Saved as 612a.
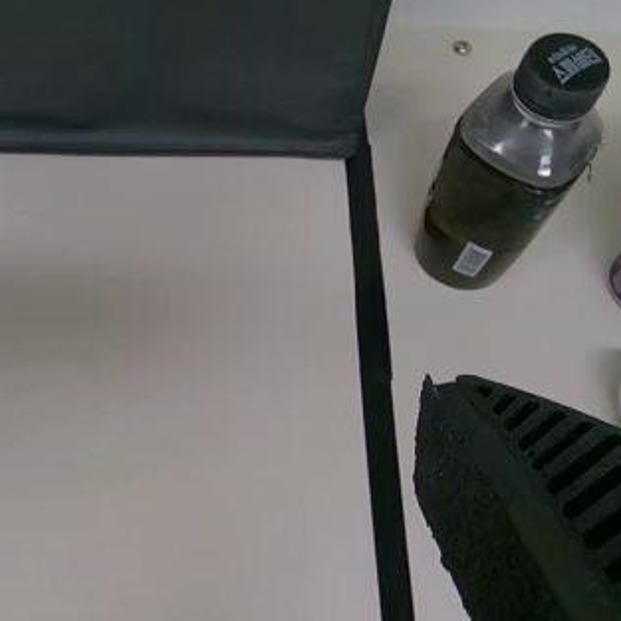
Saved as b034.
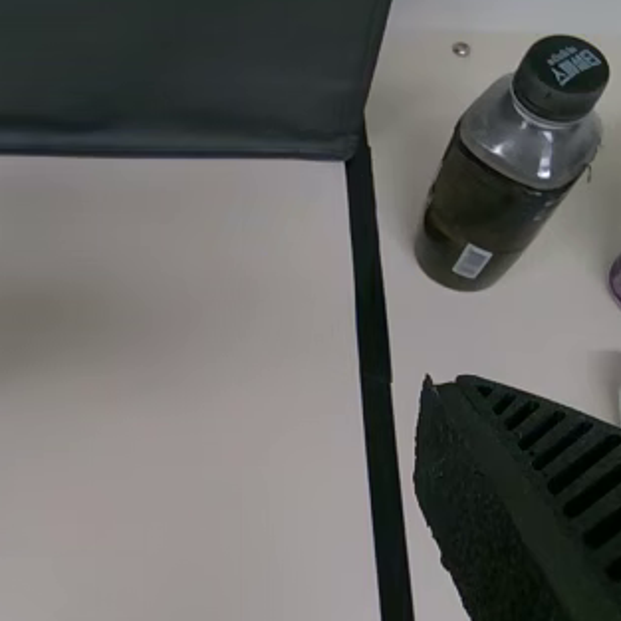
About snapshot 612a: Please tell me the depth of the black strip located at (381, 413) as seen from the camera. 46.5 centimetres.
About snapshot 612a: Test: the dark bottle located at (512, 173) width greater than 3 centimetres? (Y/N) Y.
